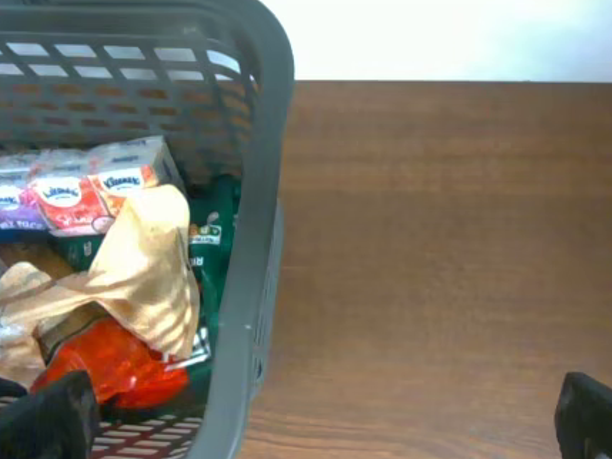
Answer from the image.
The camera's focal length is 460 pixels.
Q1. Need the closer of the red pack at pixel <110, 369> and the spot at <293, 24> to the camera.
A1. The red pack at pixel <110, 369>.

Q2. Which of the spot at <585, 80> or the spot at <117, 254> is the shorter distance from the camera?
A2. The spot at <117, 254>.

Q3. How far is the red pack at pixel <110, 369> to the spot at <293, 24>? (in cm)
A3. 38.3 cm.

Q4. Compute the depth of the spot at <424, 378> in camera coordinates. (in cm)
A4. 46.0 cm.

